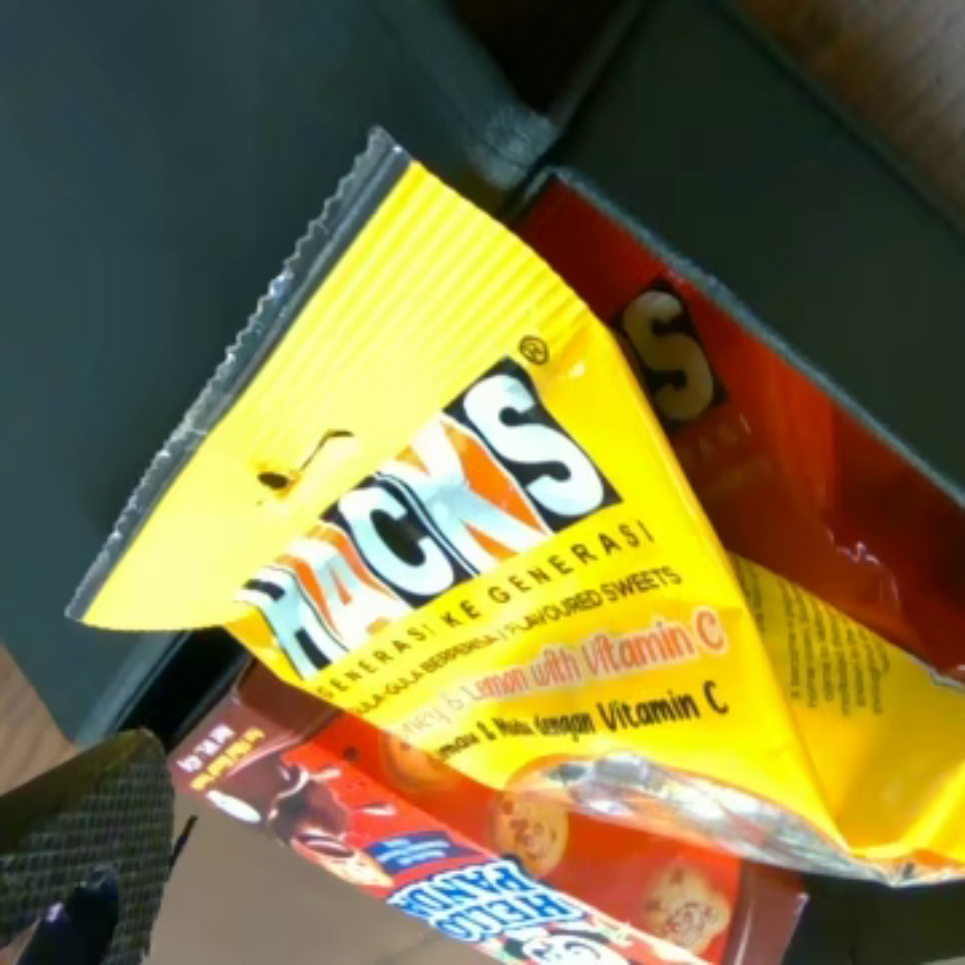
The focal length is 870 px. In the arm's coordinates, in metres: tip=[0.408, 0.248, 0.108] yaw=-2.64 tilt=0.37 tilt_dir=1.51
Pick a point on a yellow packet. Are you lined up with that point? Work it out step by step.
Yellow packet: pixel (513, 574)
Where the gripper would land: (621, 619)
Offset right in the picture ≈ -0.016 m
Offset up in the picture ≈ -0.002 m
Picture right, in the arm's axes = (cos(yaw), sin(yaw)) = (cos(-2.64), sin(-2.64)) = (-0.877, -0.481)
Picture up, in the arm's axes = (-sin(yaw), cos(yaw)) = (0.481, -0.877)
Move = offset right * picture right + offset up * picture up = -0.016 * (-0.877, -0.481) + (-0.002) * (0.481, -0.877) = (0.013, 0.009) m
Target = tip + move = (0.408, 0.248) + (0.013, 0.009) = (0.421, 0.257) m
Distance to move = sqrt(0.013^2 + 0.009^2) = 0.016 m
Lined up (within 0.02 m)? 0.016 < 0.02, so yes
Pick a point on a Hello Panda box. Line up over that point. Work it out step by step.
Hello Panda box: pixel (497, 885)
Where the gripper would land: (621, 619)
Offset right in the picture ≈ -0.024 m
Offset up in the picture ≈ -0.104 m
Picture right, in the arm's axes = (cos(yaw), sin(yaw)) = (cos(-2.64), sin(-2.64)) = (-0.877, -0.481)
Picture up, in the arm's axes = (-sin(yaw), cos(yaw)) = (0.481, -0.877)
Move = offset right * picture right + offset up * picture up = -0.024 * (-0.877, -0.481) + (-0.104) * (0.481, -0.877) = (-0.029, 0.103) m
Target = tip + move = (0.408, 0.248) + (-0.029, 0.103) = (0.379, 0.351) m
Distance to move = sqrt((-0.029)^2 + 0.103^2) = 0.107 m
Lined up to begin with (within 0.02 m)? 0.107 >= 0.02, so no
